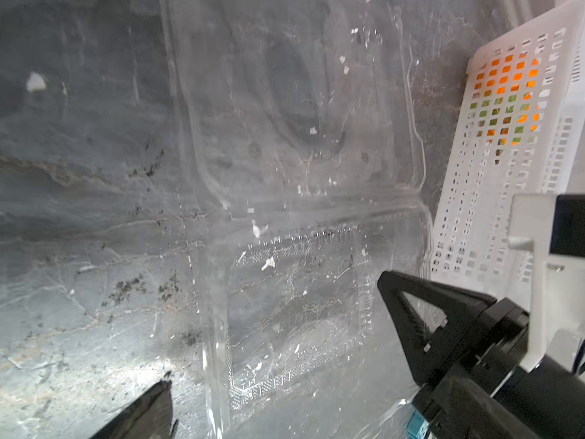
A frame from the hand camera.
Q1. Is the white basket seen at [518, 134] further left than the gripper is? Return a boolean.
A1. False

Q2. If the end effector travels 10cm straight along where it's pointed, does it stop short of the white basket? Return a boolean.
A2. True

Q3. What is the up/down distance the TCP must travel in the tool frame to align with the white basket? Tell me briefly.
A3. Target offset 4.8cm up.

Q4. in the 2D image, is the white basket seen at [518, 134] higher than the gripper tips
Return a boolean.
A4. True.

